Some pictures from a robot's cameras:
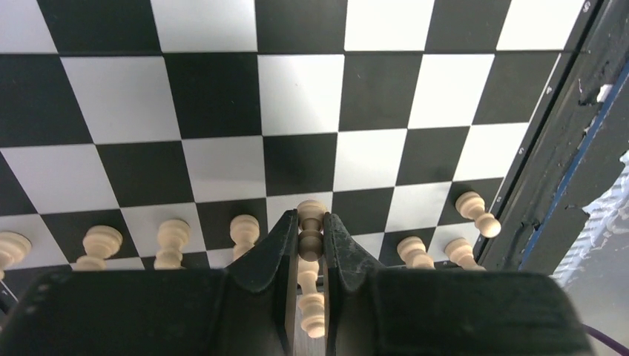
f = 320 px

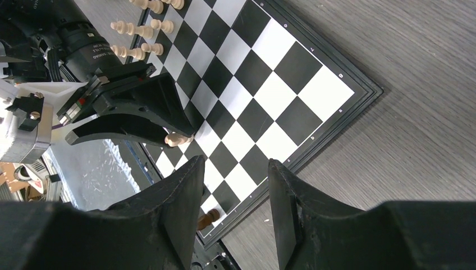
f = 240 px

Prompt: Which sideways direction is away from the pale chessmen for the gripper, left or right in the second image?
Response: right

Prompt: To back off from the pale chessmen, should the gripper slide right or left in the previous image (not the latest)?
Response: left

